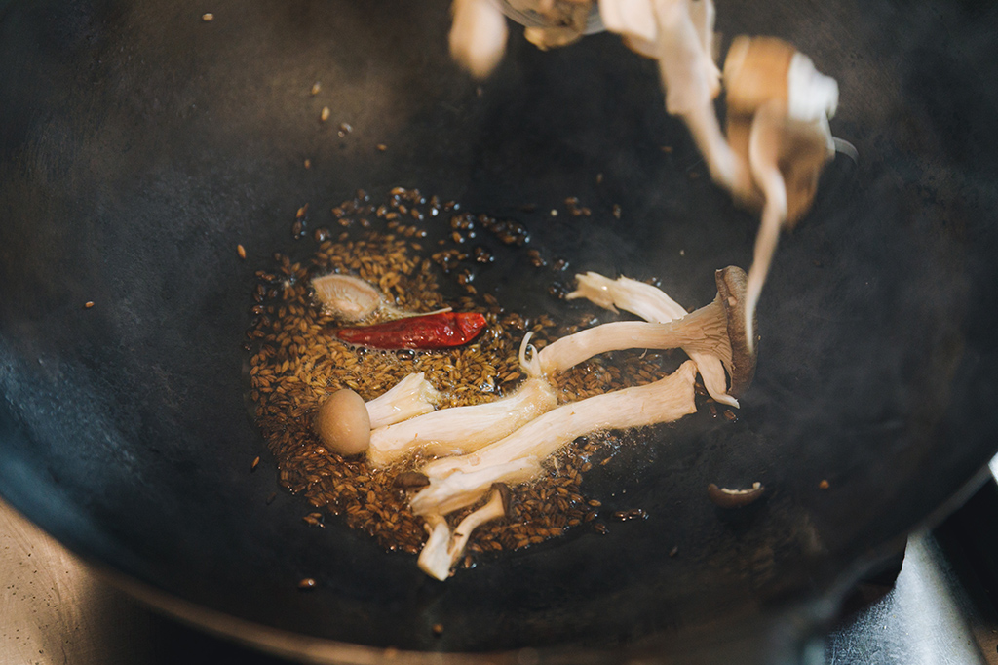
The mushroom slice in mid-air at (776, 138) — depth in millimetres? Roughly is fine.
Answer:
Approximately 251 millimeters
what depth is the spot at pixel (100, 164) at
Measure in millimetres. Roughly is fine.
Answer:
Approximately 256 millimeters
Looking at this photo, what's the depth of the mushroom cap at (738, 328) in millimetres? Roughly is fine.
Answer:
Approximately 247 millimeters
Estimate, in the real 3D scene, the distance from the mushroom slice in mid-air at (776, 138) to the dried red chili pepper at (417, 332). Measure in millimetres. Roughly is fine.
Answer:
Approximately 125 millimeters
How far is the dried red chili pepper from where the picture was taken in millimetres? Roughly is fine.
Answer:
Approximately 273 millimeters
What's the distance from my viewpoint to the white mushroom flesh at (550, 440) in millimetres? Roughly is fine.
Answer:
Approximately 252 millimeters
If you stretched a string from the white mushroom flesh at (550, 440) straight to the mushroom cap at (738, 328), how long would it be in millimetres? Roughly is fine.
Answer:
Approximately 64 millimeters
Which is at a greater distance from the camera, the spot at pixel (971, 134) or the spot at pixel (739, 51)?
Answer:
The spot at pixel (739, 51)
